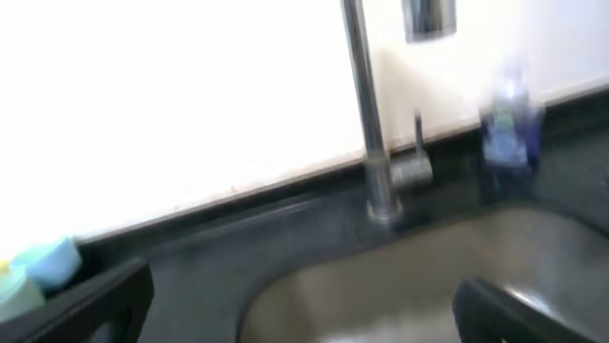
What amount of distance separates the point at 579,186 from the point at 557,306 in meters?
0.160

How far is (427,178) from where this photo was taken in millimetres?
433

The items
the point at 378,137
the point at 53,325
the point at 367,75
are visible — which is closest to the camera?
the point at 53,325

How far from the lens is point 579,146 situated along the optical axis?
1.570 ft

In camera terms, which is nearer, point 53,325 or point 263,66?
point 53,325

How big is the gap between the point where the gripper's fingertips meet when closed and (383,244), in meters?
0.338

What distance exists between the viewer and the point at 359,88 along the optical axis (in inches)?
14.82

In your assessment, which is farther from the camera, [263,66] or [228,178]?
[228,178]

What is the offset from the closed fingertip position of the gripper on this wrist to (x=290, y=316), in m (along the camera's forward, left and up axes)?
(0.325, 0.017, -0.159)

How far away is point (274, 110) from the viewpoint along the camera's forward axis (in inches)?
18.67

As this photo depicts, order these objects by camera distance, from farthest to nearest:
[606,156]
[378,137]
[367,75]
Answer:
[606,156] → [378,137] → [367,75]

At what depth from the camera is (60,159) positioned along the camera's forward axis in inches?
18.48

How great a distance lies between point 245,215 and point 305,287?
17.0cm

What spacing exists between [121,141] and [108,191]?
3.62 inches

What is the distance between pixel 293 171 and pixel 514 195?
32.1 centimetres

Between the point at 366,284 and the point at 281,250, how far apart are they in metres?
0.130

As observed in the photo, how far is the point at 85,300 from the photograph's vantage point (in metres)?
0.072

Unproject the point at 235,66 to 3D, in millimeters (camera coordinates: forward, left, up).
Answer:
(440, 95, 153)

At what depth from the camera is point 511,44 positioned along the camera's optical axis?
18.74 inches

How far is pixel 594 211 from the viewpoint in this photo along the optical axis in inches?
14.41

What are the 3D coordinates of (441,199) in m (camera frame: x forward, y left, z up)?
(0.454, -0.202, -0.037)

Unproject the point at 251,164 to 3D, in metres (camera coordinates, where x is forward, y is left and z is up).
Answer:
(0.507, 0.083, 0.017)

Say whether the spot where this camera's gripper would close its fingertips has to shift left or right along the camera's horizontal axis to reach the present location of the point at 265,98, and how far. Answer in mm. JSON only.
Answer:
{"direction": "left", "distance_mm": 55}

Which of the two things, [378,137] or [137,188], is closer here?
[378,137]

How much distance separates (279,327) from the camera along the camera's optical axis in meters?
0.411

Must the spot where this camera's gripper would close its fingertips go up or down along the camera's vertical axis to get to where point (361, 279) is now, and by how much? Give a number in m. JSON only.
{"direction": "down", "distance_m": 0.111}

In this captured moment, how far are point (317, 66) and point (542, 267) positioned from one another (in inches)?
16.24
